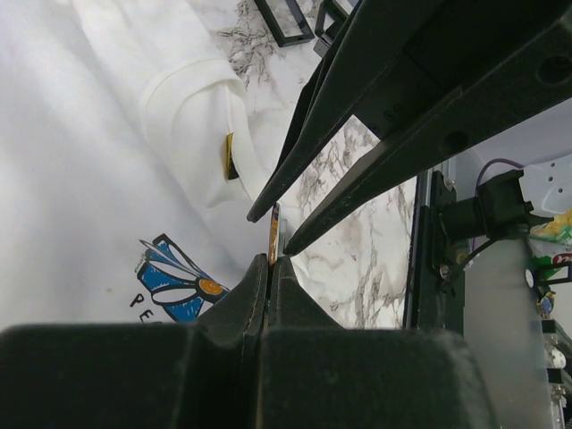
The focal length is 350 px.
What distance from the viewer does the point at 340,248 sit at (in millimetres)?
392

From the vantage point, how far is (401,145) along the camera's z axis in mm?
124

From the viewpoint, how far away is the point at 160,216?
0.836 ft

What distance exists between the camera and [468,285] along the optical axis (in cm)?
59.2

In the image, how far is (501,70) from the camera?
0.10m

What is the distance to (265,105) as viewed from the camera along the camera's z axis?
0.37 meters

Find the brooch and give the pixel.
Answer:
(273, 234)

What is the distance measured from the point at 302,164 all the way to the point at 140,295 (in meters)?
0.16

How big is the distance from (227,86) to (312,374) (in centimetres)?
33.8

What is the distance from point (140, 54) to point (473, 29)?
25.3cm

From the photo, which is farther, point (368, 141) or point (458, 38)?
point (368, 141)

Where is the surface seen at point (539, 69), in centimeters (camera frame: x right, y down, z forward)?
(7.0, -4.2, 9.7)

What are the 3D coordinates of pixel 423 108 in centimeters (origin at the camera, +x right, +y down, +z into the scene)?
(5.7, -4.6, 14.6)

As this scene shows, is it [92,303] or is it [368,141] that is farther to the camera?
[368,141]

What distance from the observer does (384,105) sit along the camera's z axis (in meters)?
0.16

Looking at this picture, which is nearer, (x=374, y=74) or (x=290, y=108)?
(x=374, y=74)

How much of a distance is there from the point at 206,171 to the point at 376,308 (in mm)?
253

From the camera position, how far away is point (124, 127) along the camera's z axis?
0.25m
